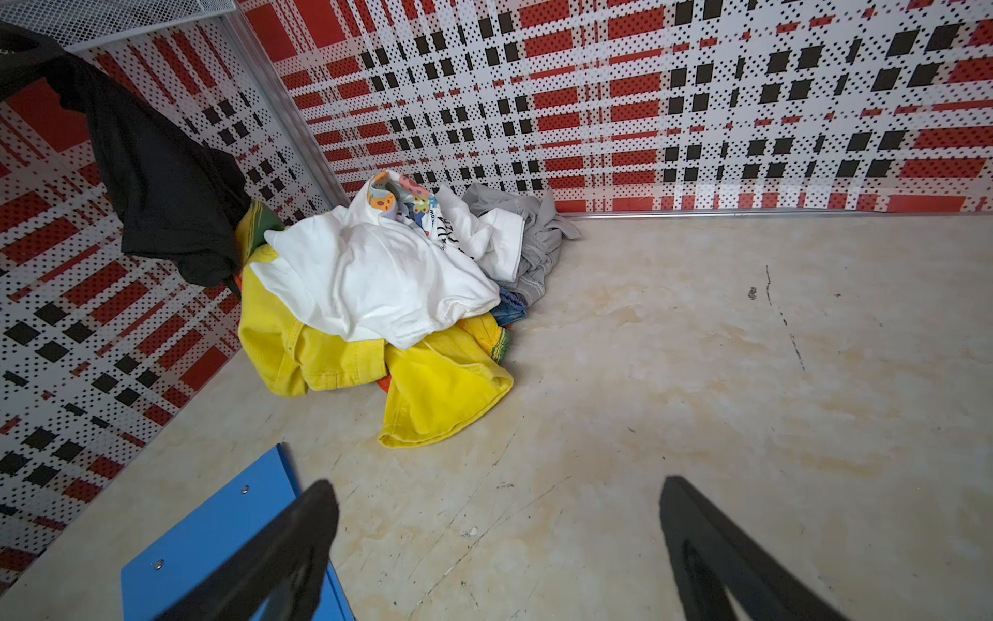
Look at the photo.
Which side is the grey garment at pixel (546, 227) on compared to the blue folder at pixel (191, 550) in the image, right or left? Format: JSON
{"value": "right"}
The yellow cloth at pixel (450, 382): which way does the blue folder at pixel (191, 550) have to move to get there, right or left? Format: JSON
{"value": "right"}
In the image, should the yellow cloth at pixel (450, 382) move up or down to reach the blue folder at pixel (191, 550)? Format: JSON
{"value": "down"}
